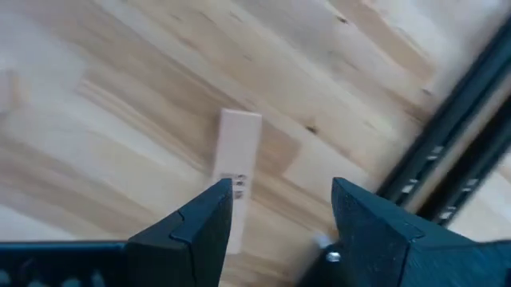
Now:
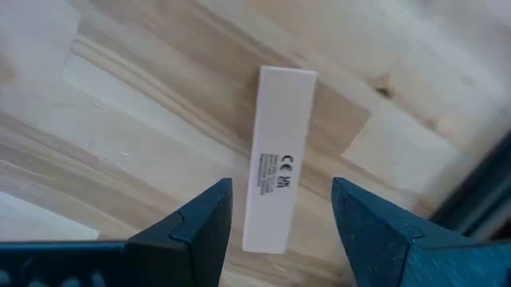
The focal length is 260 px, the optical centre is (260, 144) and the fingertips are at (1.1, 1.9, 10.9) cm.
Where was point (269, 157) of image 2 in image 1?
[227, 176]
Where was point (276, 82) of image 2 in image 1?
[233, 121]
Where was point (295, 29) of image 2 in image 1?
[248, 83]
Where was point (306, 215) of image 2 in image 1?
[256, 222]
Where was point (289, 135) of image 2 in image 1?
[242, 159]
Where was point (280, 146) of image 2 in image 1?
[236, 167]
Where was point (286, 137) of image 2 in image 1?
[240, 160]
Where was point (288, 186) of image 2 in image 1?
[241, 198]
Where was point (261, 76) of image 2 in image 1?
[222, 116]
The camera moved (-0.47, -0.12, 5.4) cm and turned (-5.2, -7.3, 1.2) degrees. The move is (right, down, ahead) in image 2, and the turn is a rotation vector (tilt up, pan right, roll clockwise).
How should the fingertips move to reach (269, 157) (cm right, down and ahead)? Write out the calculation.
In image 1: (227, 176)
Lens distortion: small
With the camera's turn undone = (227, 176) rotated by (5.2, 7.3, -1.2) degrees = (261, 152)
Disparity in x = 261 - 269 = -8 px, too small to triangulate
Depth ~ 15.6 cm
Right of the camera = (x - centre x) * depth / focal length = (269 - 260) * 15.6 / 260 = 0.5 cm
Down from the camera = (y - centre y) * depth / focal length = (157 - 144) * 15.6 / 260 = 0.8 cm
From the fingertips = (right, down, depth) - fingertips = (0.5, 0.8, 15.6) - (1.1, 1.9, 10.9) = (-0.6, -1.1, 4.7) cm
Between the fingers? no
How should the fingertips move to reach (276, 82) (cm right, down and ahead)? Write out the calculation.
In image 1: (233, 121)
Lens distortion: small
With the camera's turn undone = (233, 121) rotated by (5.2, 7.3, -1.2) degrees = (265, 97)
Disparity in y = 97 - 82 = 15 px
Pixels from centre = 97 - 144 = -47 px
Depth = (focal length * move down - pixels from centre * move ahead) / disparity = (260 * (-0.12) - (-47) * 5.4) / 15 = (-31.2 - (-253.8)) / 15 = 222.6 / 15 = 14.8 cm
Right of the camera = (x - centre x) * depth / focal length = (276 - 260) * 14.8 / 260 = 0.9 cm
Down from the camera = (y - centre y) * depth / focal length = (82 - 144) * 14.8 / 260 = -3.5 cm
From the fingertips = (right, down, depth) - fingertips = (0.9, -3.5, 14.8) - (1.1, 1.9, 10.9) = (-0.2, -5.4, 3.9) cm
Between the fingers? no
